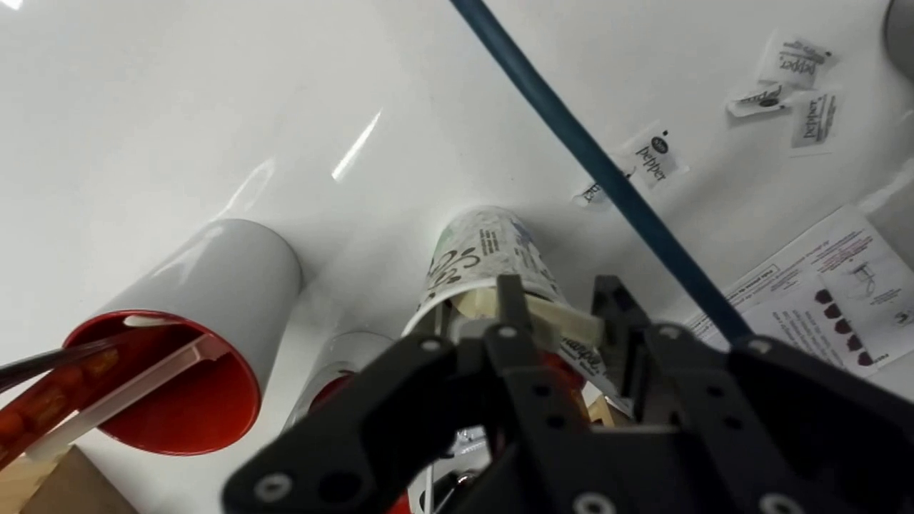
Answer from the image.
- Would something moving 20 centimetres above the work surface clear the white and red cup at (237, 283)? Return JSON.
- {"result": true}
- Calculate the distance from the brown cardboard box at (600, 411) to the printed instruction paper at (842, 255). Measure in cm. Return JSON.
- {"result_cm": 19.1}
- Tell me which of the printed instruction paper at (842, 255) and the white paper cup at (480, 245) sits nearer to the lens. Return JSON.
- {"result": "white paper cup"}
